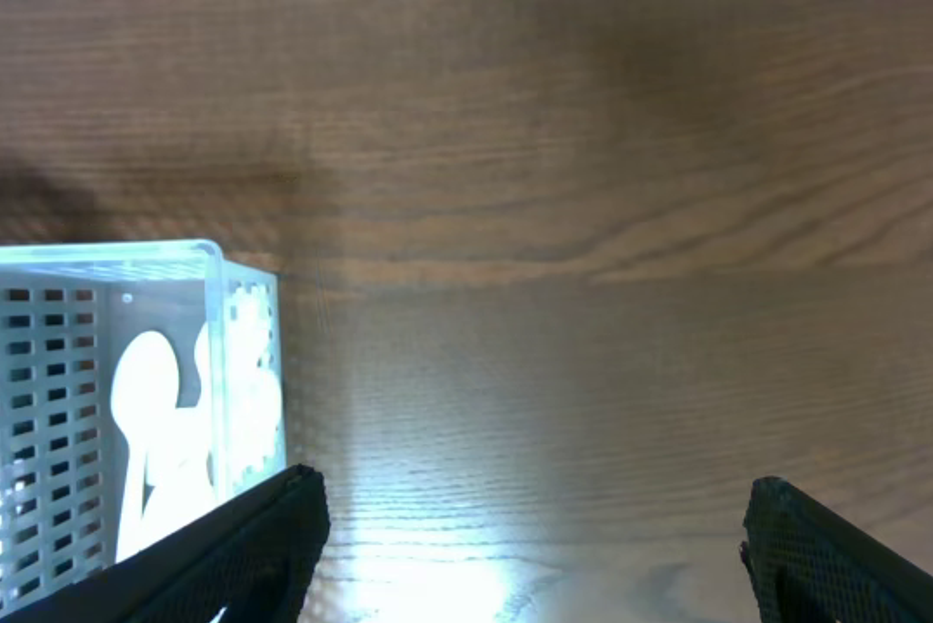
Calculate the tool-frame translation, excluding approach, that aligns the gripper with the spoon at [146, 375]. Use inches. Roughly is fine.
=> 9 inches to the left and 4 inches down.
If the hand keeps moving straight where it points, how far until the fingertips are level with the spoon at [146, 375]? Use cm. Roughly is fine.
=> Roughly 21 centimetres.
